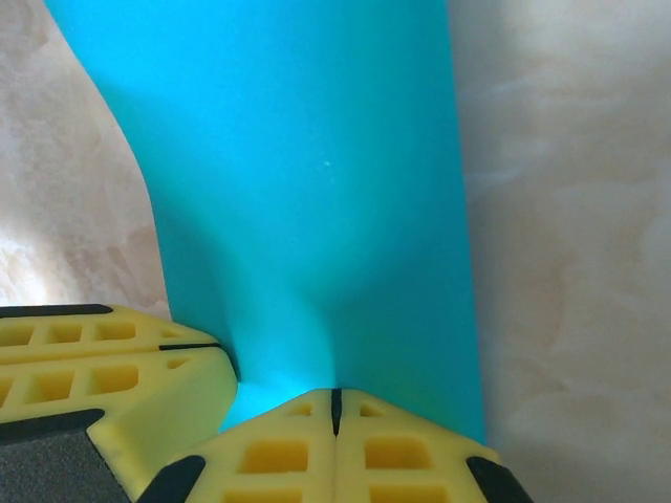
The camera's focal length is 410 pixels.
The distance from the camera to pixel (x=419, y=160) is 6.7 centimeters.
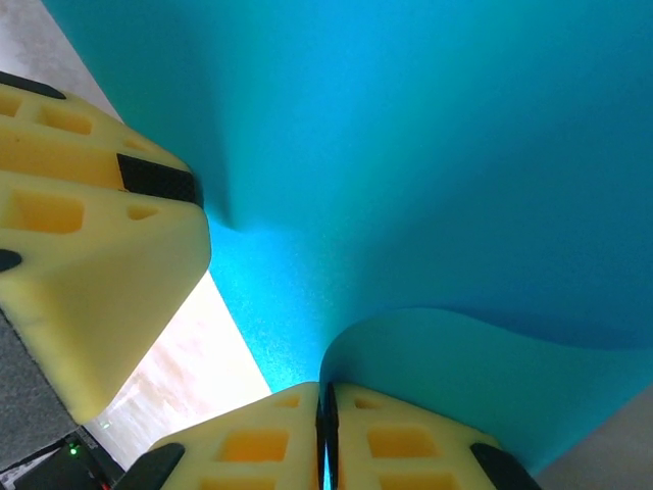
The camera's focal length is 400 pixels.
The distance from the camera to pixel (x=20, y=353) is 5.3 centimeters.
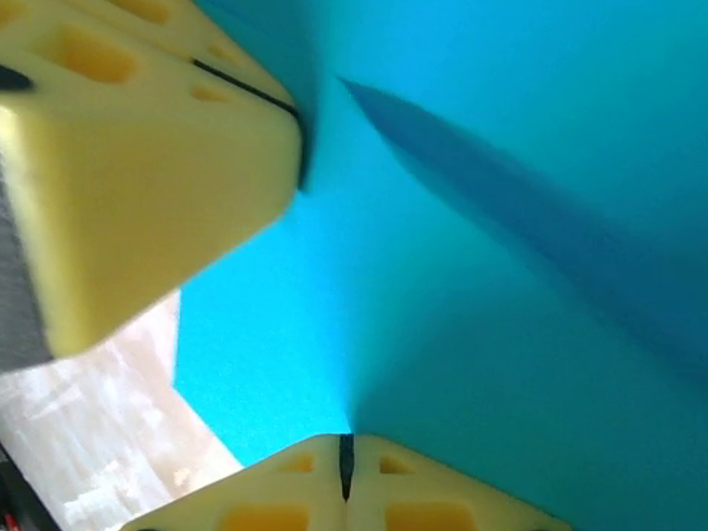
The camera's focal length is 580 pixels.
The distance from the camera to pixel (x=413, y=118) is 7.0 centimeters.
